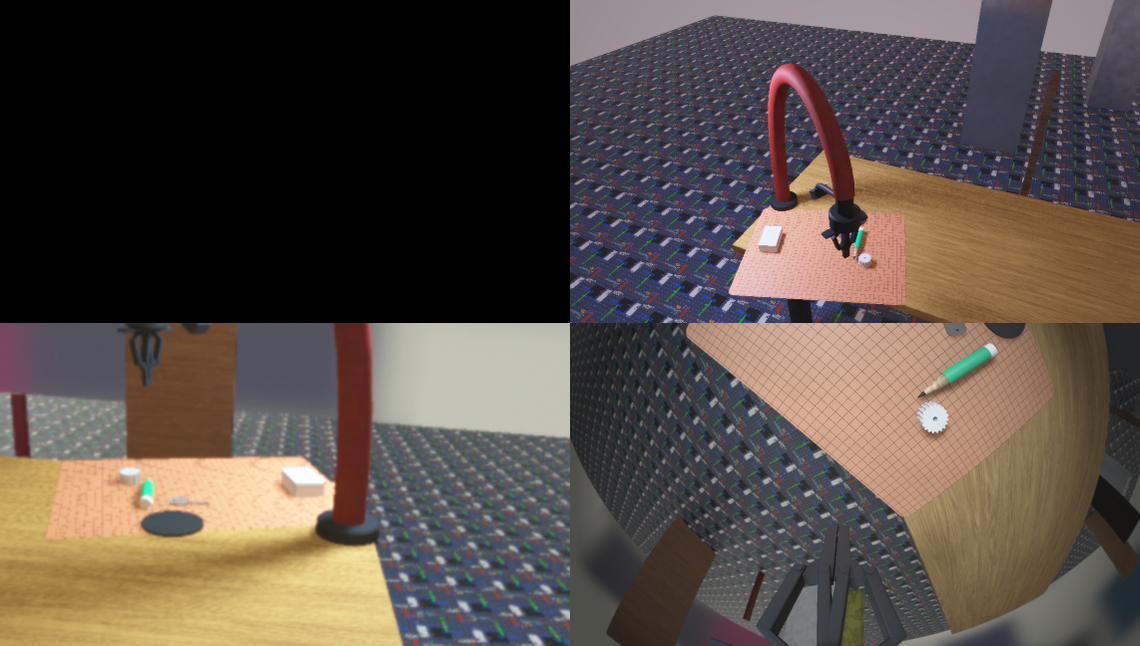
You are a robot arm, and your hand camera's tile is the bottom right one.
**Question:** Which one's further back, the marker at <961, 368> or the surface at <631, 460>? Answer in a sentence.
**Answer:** The surface at <631, 460> is more distant.

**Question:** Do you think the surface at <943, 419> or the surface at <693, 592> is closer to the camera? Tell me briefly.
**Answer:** the surface at <943, 419>

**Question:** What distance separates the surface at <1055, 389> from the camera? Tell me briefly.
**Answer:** 18.7 centimeters or so.

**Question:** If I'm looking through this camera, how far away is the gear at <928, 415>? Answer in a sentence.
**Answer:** It's 21.6 centimeters away.

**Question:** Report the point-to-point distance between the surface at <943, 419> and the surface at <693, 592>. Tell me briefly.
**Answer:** Around 217.0 centimeters, point to point.

